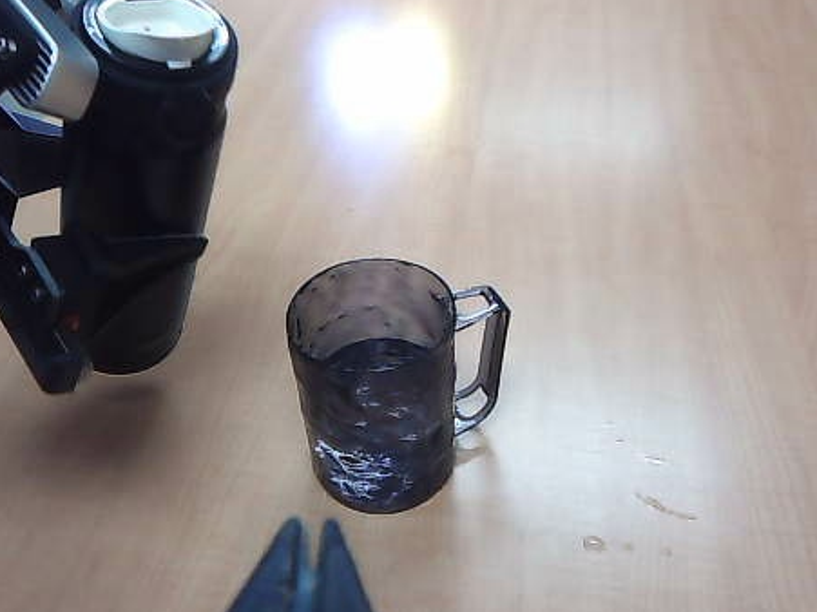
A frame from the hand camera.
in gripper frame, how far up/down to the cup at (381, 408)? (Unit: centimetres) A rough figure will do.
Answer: The up/down move of the end effector in its own frame that lines it up with the cup at (381, 408) is 14cm down.
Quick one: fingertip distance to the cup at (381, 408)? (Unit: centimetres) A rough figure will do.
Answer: Distance from the claw tips to the cup at (381, 408) is estimated at 25cm.
